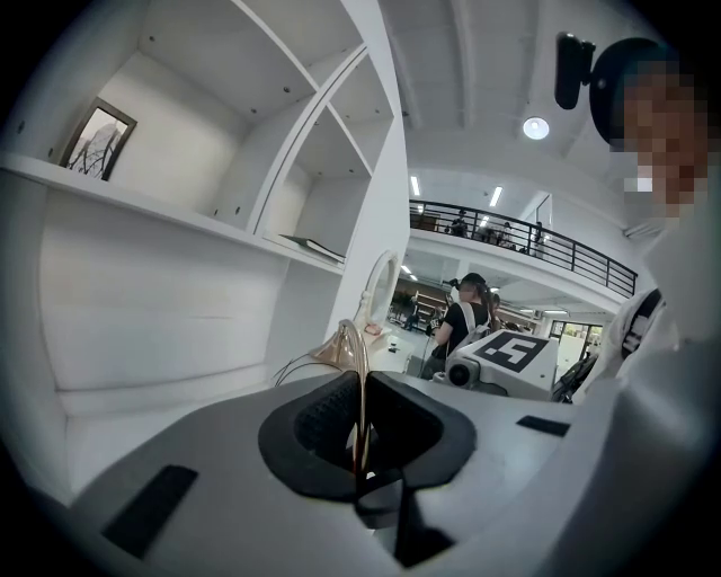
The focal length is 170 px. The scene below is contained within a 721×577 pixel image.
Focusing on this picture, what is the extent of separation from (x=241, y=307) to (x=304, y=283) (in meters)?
0.23

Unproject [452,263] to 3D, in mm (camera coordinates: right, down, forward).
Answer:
(2403, -667, 4182)

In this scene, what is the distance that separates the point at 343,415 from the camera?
0.265 feet

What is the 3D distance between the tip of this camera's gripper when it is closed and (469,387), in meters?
0.08

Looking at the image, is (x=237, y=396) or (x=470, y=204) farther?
(x=470, y=204)

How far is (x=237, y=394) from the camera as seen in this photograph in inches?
18.89

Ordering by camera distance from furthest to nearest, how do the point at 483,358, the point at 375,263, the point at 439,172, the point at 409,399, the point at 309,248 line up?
the point at 439,172
the point at 375,263
the point at 309,248
the point at 483,358
the point at 409,399

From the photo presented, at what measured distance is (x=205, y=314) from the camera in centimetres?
37.8

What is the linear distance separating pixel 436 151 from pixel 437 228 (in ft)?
6.89

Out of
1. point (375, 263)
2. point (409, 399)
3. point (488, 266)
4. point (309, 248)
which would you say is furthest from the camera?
point (488, 266)

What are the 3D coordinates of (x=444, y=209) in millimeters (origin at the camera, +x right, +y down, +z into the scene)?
(2302, -2216, 4221)

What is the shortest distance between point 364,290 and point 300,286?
81.9cm

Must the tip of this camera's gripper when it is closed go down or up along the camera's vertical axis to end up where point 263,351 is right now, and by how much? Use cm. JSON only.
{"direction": "down", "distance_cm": 19.9}

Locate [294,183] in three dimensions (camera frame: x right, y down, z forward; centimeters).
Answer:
(-23.4, -36.5, 51.1)

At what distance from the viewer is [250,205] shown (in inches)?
8.92

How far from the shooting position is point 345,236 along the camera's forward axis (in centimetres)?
49.5

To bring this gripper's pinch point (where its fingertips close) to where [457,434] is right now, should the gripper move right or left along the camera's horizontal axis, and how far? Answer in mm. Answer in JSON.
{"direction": "right", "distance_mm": 25}

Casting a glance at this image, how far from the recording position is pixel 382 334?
1677mm

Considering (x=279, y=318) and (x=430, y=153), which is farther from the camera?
(x=430, y=153)

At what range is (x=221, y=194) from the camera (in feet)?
0.98

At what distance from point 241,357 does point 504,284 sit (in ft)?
19.27

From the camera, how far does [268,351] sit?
61.2cm

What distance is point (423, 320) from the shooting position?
5.08 meters

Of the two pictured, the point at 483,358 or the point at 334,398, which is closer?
the point at 334,398

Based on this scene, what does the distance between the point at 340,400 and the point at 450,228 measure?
4858 mm

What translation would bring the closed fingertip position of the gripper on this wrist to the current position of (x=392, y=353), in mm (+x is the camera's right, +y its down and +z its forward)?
(255, 509, 1285)

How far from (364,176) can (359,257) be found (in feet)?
2.04
